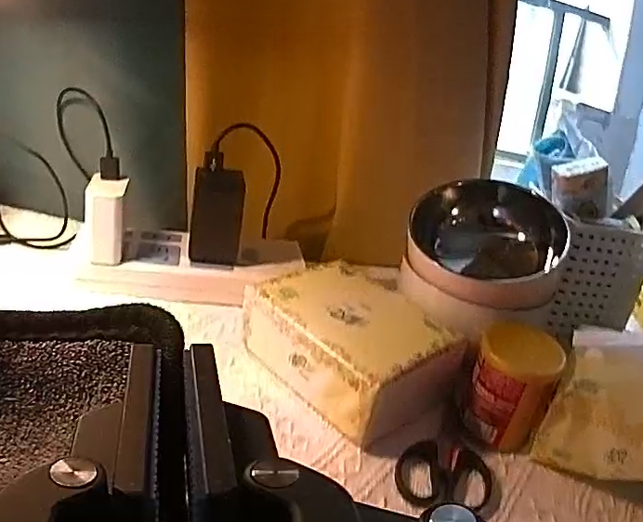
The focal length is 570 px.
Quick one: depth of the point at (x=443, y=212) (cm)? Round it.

42 cm

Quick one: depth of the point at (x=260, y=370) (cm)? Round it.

37 cm

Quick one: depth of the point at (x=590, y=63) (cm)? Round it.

207 cm

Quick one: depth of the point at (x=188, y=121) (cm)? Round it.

46 cm

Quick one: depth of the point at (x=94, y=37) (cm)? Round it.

40 cm

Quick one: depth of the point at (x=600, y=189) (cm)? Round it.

41 cm

